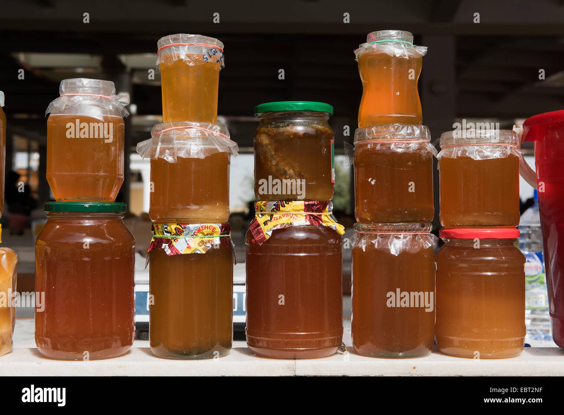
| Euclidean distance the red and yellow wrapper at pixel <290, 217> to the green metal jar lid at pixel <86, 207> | 22.8 centimetres. |
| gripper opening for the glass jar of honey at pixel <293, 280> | 10.6 centimetres. |
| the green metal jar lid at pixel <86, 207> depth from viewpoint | 97.8 centimetres. |
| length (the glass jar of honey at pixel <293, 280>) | 17.6 centimetres. |
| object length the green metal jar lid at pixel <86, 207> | 8.9 centimetres. |
